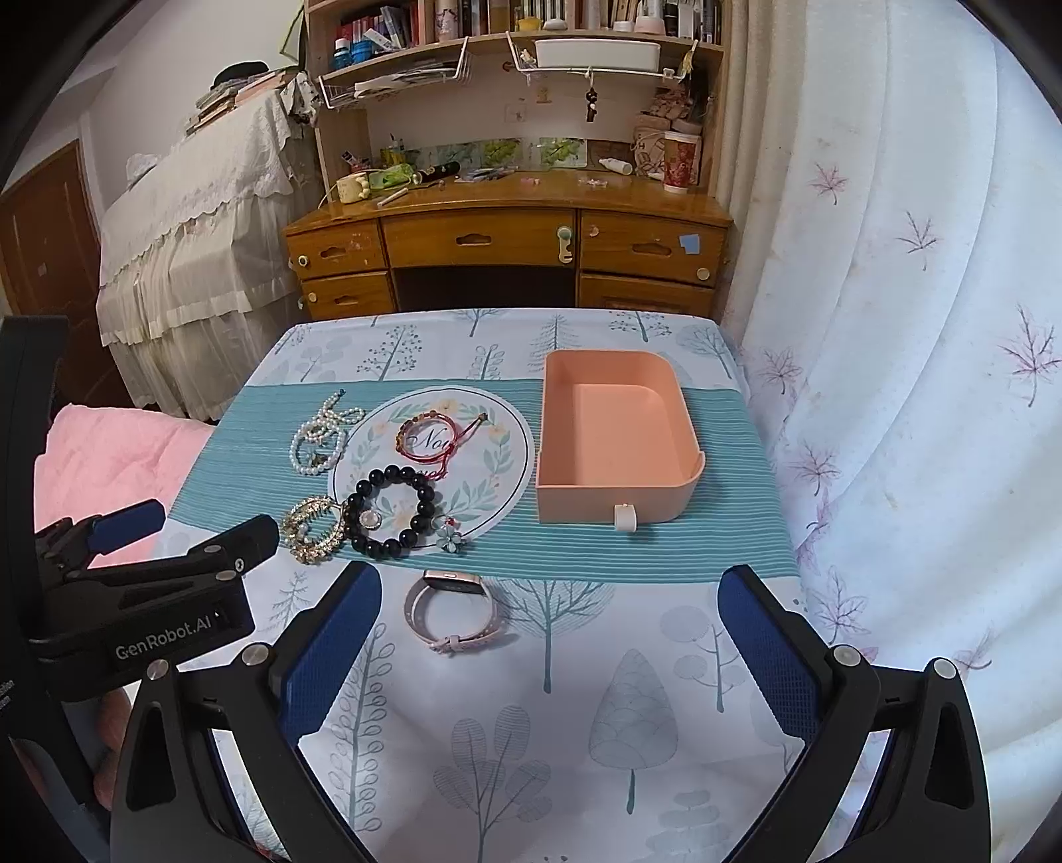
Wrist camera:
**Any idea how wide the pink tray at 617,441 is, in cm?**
14.7

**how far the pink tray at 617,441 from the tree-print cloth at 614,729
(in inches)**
10.1

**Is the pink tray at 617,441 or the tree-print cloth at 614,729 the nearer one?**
tree-print cloth

